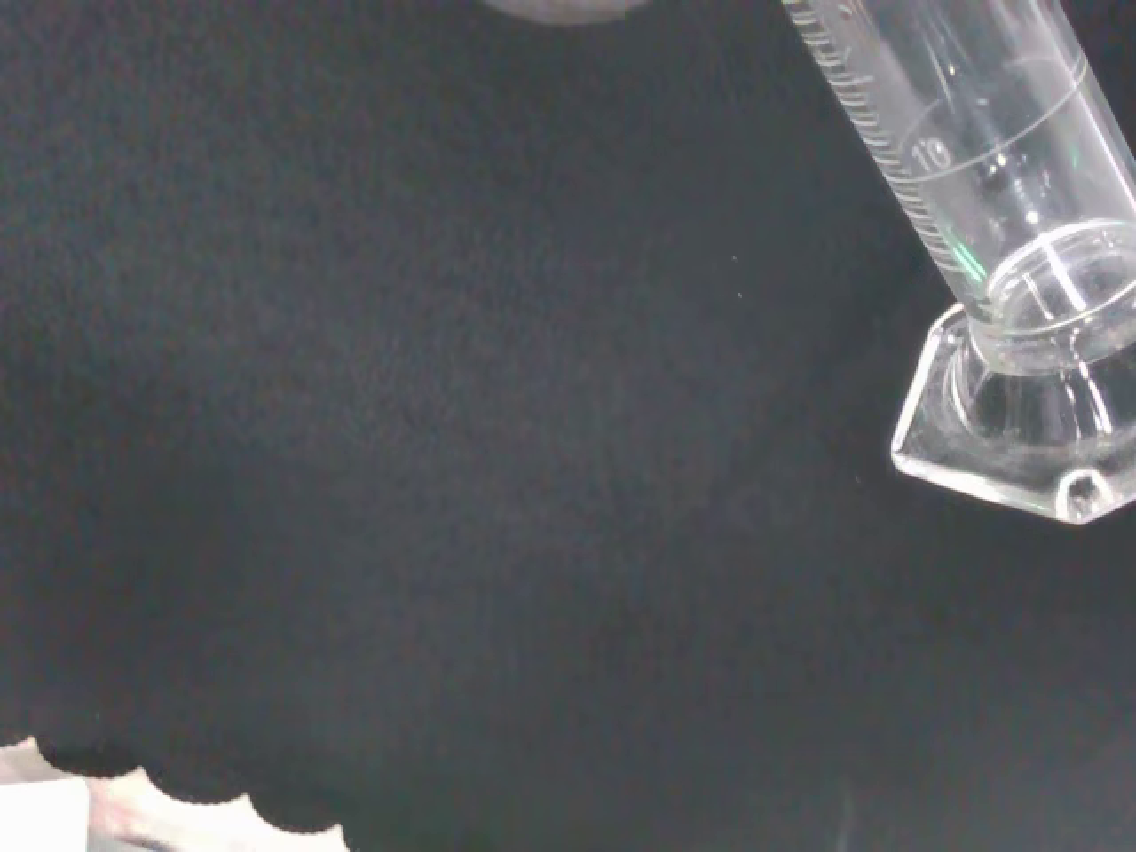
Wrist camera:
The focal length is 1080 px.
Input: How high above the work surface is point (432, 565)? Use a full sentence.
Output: Point (432, 565) is 0 mm above the work surface.
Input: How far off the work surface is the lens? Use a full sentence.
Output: The camera is 300 mm above the work surface.
